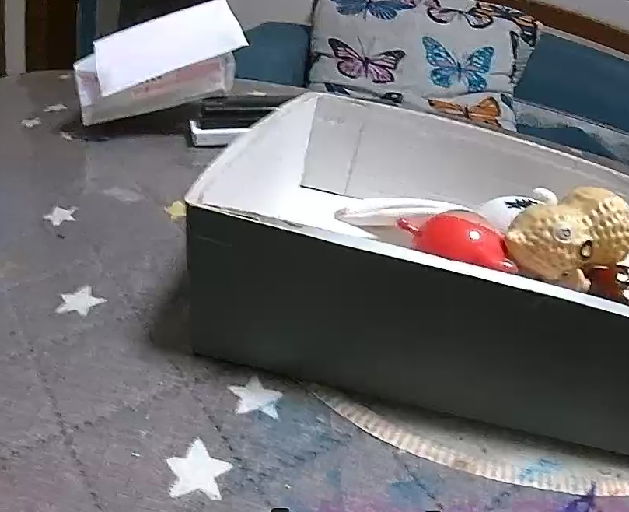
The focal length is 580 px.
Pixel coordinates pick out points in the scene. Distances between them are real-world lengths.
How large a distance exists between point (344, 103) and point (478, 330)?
0.209 metres

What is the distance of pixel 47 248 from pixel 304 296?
7.03 inches

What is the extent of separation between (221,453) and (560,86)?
1893 millimetres

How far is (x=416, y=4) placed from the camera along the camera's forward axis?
64.15 inches

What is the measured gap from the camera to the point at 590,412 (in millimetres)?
207

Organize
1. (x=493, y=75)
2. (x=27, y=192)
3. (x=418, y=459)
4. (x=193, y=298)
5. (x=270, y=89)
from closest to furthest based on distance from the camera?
1. (x=418, y=459)
2. (x=193, y=298)
3. (x=27, y=192)
4. (x=270, y=89)
5. (x=493, y=75)

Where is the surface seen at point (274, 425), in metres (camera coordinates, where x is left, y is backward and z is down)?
(0.016, -0.214, 0.064)

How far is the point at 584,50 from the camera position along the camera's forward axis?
1.723 meters

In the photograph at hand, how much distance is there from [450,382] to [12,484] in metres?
0.170

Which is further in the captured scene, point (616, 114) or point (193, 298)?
point (616, 114)

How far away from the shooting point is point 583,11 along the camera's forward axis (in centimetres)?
215.0

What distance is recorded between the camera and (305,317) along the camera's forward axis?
21.6 cm

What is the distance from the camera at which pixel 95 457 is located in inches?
7.49

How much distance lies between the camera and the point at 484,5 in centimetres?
164.5

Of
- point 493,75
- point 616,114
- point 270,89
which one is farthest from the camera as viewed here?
point 616,114

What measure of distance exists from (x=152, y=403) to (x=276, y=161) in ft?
0.515

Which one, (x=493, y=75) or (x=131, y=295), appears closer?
(x=131, y=295)

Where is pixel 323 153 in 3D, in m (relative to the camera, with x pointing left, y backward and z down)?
(-0.006, -0.381, -0.068)

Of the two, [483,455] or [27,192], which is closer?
[483,455]

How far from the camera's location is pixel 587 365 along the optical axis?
0.643 ft

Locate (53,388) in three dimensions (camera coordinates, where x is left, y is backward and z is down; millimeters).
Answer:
(109, -217, 50)

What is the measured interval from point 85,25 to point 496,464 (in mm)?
3262

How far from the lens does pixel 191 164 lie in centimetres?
42.1
